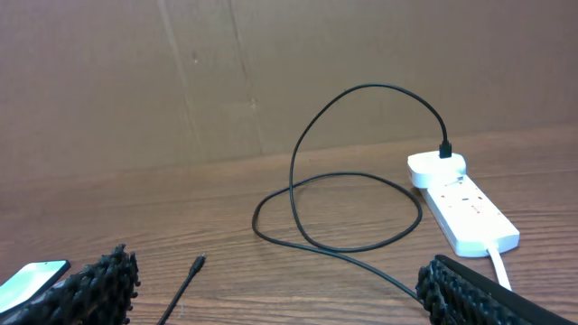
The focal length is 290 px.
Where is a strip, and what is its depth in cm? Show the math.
Position in the image: (461, 203)
Edges: (420, 154), (503, 263)
Apparent span = √((503 - 420)² + (263 - 154)²) = 137 px
True span ≈ 17.0 cm
Depth = focal length × true span / apparent span = 290 × 17.0 / 137 = 36.0 cm
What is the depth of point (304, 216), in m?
0.432
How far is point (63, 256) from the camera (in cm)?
44.7
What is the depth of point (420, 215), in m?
0.381
